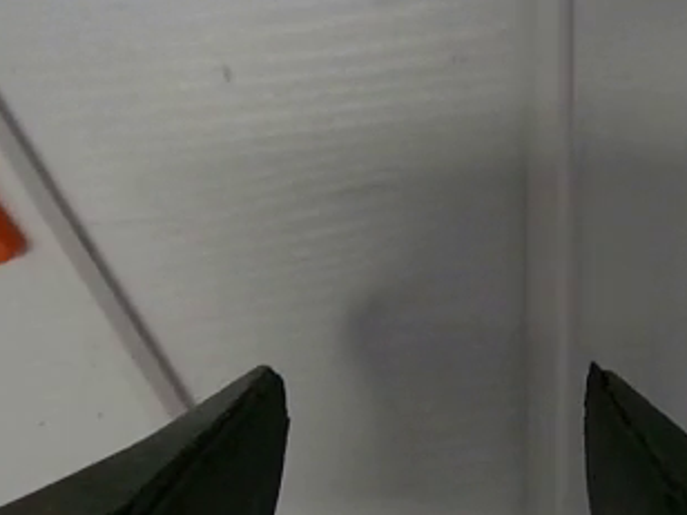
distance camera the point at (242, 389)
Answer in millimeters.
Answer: It's 133 millimeters away.
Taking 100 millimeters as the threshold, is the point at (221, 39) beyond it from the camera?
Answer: yep
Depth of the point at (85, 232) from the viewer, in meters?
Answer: Depth: 0.178 meters.
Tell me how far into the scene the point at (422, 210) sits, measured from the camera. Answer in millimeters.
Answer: That's 163 millimeters.
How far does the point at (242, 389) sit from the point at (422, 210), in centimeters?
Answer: Close to 5.1 centimeters.
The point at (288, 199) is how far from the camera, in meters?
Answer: Approximately 0.167 meters.
